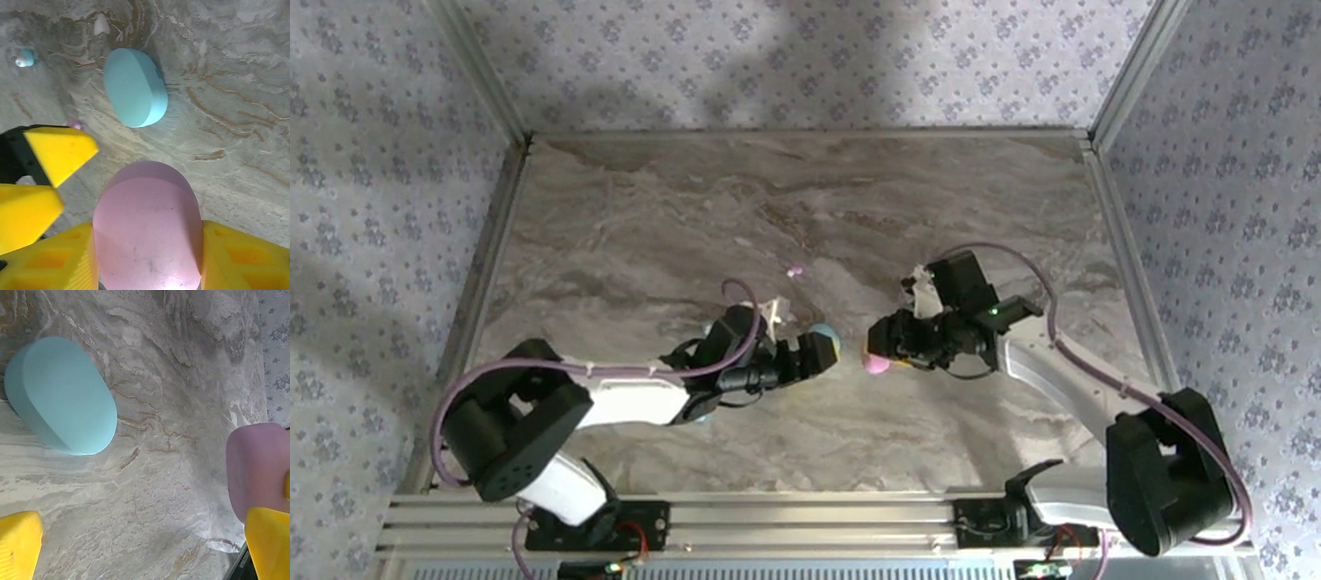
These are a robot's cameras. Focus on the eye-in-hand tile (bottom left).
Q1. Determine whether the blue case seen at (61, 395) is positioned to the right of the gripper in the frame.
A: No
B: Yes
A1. A

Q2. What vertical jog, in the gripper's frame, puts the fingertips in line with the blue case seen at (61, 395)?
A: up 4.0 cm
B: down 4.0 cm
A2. A

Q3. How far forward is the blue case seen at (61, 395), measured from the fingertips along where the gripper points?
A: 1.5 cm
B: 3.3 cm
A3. B

